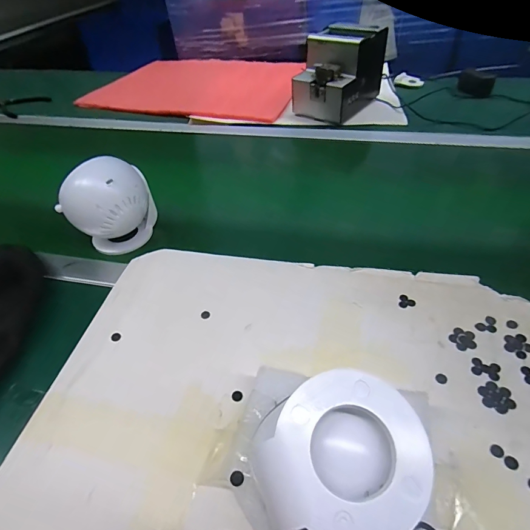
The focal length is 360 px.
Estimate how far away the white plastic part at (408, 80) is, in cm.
89.5
